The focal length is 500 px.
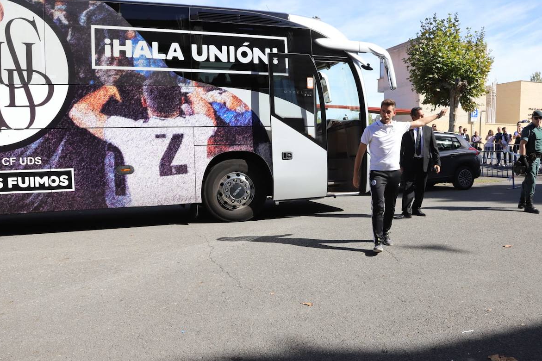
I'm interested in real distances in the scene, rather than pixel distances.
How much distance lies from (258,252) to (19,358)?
3205mm

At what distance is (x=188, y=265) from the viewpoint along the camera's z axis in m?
5.63

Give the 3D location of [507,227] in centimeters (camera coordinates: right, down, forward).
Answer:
(364, 73, 764)

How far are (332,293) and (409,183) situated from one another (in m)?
4.65

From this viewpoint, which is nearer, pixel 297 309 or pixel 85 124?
pixel 297 309

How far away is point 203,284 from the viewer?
16.1ft

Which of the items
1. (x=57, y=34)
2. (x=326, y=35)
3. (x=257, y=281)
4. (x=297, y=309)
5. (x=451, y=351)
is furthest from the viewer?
(x=326, y=35)

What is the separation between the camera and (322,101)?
8.64 metres

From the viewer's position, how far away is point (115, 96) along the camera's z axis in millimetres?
7577

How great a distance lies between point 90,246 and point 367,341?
177 inches

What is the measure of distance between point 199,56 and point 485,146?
23651 millimetres

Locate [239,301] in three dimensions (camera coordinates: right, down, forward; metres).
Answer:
(-0.28, 1.07, 4.43)

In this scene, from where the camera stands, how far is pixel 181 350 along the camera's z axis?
3474mm

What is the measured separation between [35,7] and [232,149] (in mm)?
3476

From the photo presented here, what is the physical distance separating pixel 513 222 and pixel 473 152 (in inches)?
224

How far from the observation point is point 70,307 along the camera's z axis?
4.37 metres

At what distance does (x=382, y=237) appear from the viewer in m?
6.23

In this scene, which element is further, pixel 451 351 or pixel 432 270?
pixel 432 270

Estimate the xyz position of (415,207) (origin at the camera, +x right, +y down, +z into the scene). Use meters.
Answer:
(2.58, 0.47, 8.89)

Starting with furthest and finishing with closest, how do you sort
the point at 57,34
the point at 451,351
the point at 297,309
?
the point at 57,34 → the point at 297,309 → the point at 451,351

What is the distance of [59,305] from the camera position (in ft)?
14.5

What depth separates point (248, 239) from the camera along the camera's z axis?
22.9 ft
